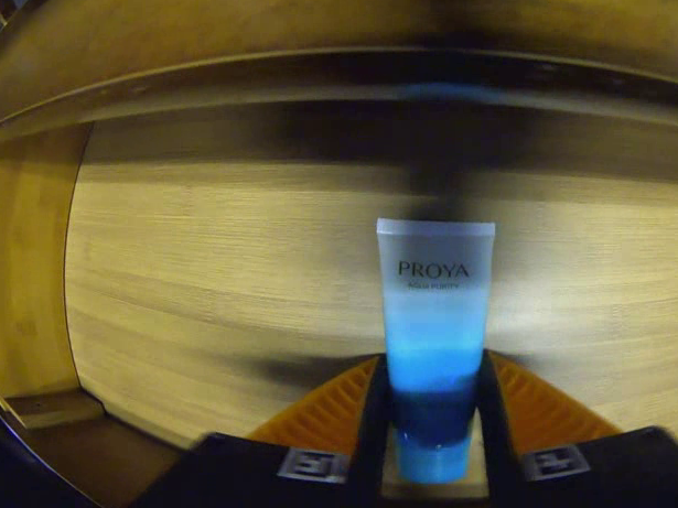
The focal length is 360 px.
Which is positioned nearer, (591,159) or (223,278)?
(591,159)

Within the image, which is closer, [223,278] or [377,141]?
[377,141]

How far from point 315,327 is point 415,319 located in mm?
57

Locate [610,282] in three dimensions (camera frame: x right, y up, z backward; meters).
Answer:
(0.113, -0.018, -0.122)

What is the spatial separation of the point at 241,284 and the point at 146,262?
0.218 ft

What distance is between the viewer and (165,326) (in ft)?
0.591

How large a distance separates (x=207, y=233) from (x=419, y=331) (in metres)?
0.113

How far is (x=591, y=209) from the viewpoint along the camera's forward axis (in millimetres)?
122

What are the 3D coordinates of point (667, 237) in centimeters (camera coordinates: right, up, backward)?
(14.4, 0.4, -11.2)

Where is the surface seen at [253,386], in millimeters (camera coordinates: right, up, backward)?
(-47, -75, -168)

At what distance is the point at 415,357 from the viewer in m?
0.119

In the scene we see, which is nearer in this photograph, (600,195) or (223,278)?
(600,195)

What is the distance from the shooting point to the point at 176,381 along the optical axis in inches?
7.15

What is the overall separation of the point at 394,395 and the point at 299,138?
12.7 centimetres

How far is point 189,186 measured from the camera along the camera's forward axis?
171 mm

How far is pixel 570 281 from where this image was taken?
0.127 metres

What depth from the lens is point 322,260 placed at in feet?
0.504

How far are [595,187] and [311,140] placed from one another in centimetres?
12.5

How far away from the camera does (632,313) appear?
120mm

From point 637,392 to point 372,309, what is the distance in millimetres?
141

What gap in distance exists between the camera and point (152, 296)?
182 mm
